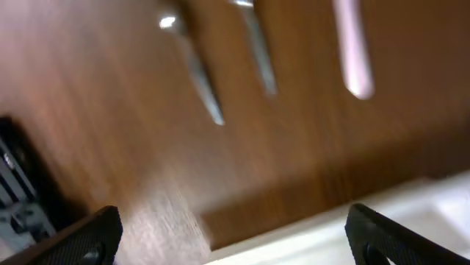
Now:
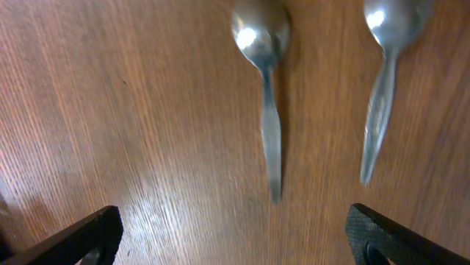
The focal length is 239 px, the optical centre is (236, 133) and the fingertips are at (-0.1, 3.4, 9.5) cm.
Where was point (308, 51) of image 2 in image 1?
[202, 21]
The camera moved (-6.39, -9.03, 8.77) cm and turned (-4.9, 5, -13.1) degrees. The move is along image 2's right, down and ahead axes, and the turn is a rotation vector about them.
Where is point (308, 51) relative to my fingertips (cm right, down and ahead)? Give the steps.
In image 1: (202, 21)
Lens distortion: small
Corrected for the turn = (202, 21) rotated by (4.9, -5, 13.1) degrees = (209, -14)
Disparity in x = 209 − 308 = -99 px
Pixels from centre = 209 − 236 = -27 px
Depth = (focal length × move right − pixels from centre × move ahead) / disparity = (239 × (-6.39) − (-27) × 8.77) / (-99) = (-1527.21 − (-236.79)) / (-99) = -1290.42 / (-99) = 13.0 cm
Right of the camera = (x − centre x) × depth / focal length = (308 − 236) × 13.0 / 239 = 3.9 cm
Down from the camera = (y − centre y) × depth / focal length = (51 − 133) × 13.0 / 239 = -4.5 cm
Offset = (right, down, depth) − fingertips = (3.9, -4.5, 13.0) − (-0.1, 3.4, 9.5) = (4.0, -7.9, 3.5) cm
Between the fingers? no
